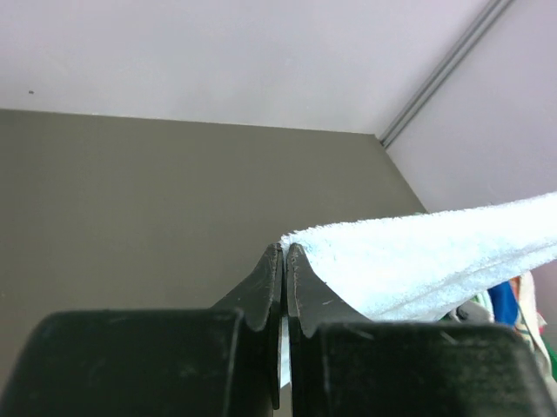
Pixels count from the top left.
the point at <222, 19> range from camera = 571 millimeters.
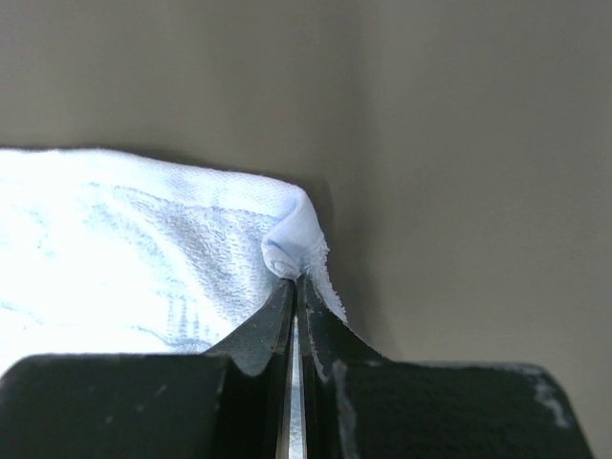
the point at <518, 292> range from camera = 134 millimeters.
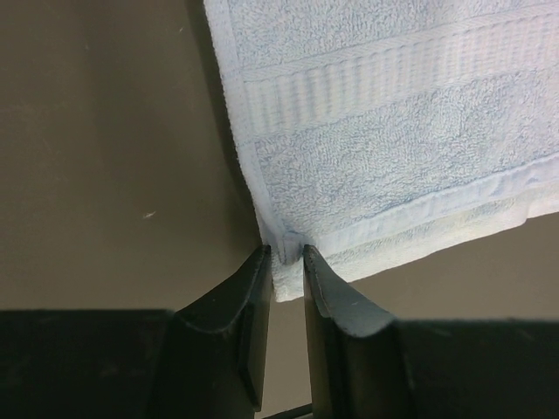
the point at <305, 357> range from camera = 192 millimeters.
